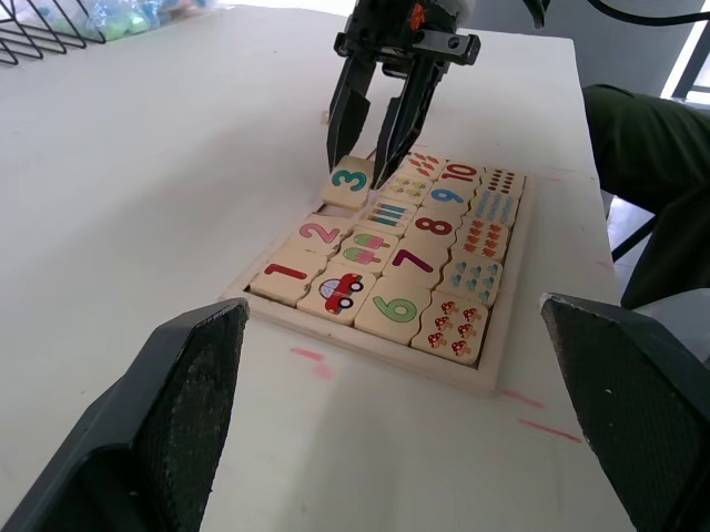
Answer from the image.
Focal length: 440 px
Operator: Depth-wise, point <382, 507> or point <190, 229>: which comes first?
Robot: point <382, 507>
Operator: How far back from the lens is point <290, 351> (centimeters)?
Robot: 18.5
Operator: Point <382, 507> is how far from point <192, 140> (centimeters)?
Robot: 29.7
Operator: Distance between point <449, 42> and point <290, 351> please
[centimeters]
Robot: 17.7
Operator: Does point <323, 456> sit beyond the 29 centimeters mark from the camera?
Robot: No.
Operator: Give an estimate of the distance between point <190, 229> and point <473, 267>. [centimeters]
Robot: 15.8
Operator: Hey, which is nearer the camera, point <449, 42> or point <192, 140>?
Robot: point <449, 42>
